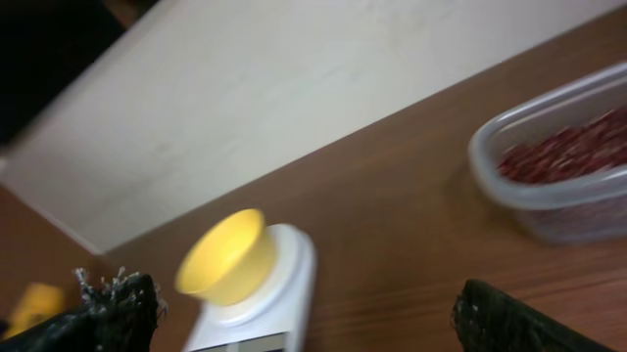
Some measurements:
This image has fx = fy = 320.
The straight-line distance between the gripper tips and the yellow scoop is 24 centimeters.
For the fingers to line up with the scale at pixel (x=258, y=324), the hand should shift 5 centimeters to the left.
